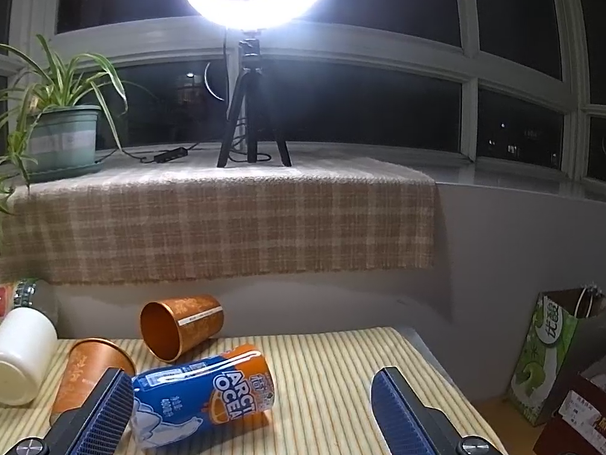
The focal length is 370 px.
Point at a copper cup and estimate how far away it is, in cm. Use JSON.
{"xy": [181, 333], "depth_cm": 38.1}
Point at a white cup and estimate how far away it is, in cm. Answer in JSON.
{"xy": [17, 357], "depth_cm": 29.9}
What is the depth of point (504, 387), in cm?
62.9
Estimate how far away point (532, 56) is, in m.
1.061
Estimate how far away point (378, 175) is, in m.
0.456
